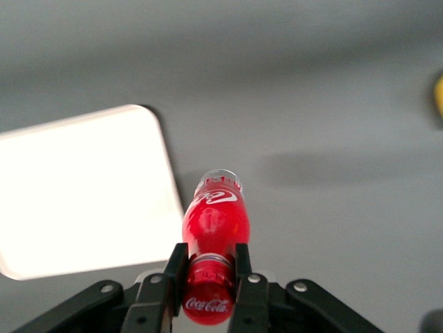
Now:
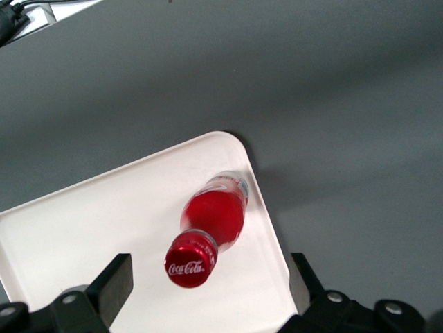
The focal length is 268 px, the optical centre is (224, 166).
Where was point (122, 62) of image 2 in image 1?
[70, 38]
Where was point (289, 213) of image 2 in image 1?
[191, 177]
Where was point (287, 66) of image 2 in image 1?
[200, 63]
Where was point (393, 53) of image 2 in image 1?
[281, 66]
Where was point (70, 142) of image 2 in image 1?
[26, 98]
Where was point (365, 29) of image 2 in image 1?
[262, 44]
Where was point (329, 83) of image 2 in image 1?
[230, 82]
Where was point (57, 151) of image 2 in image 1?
[14, 104]
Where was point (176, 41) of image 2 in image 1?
[115, 28]
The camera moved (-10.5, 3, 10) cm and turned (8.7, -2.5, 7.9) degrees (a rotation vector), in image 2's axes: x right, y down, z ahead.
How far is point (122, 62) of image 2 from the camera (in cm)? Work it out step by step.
Same point in image 1: (70, 38)
Lens distortion: small
With the camera's turn undone = (70, 38) rotated by (-8.7, 2.5, -7.9) degrees = (80, 107)
Parallax in y = 107 − 62 = 45 px
Pixels from centre = 107 − 166 = -59 px
Depth = (focal length × move down − pixels from centre × move ahead) / parallax = (268 × 3 − (-59) × 10) / 45 = (804 − (-590)) / 45 = 1394 / 45 = 31.0 cm
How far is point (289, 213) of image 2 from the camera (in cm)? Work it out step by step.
Same point in image 1: (191, 177)
Lens distortion: small
With the camera's turn undone = (191, 177) rotated by (-8.7, 2.5, -7.9) degrees = (207, 222)
Parallax in x = 207 − 289 = -82 px
Pixels from centre = 207 − 224 = -17 px
Depth = (focal length × move right − pixels from centre × move ahead) / parallax = (268 × (-10.5) − (-17) × 10) / (-82) = (-2814 − (-170)) / (-82) = -2644 / (-82) = 32.2 cm
